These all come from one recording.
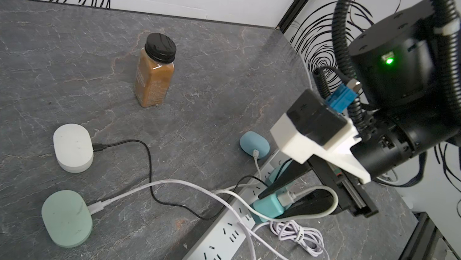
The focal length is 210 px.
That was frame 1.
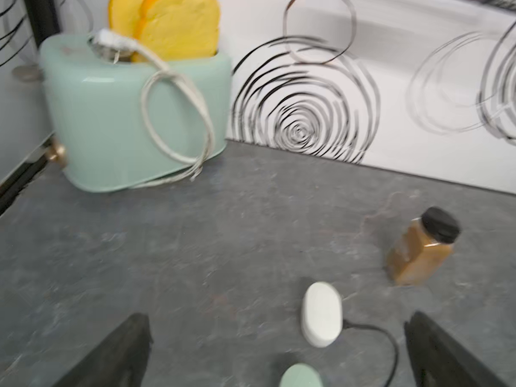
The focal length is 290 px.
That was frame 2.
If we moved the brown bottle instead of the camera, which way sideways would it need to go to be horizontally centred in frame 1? right
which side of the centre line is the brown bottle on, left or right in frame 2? right
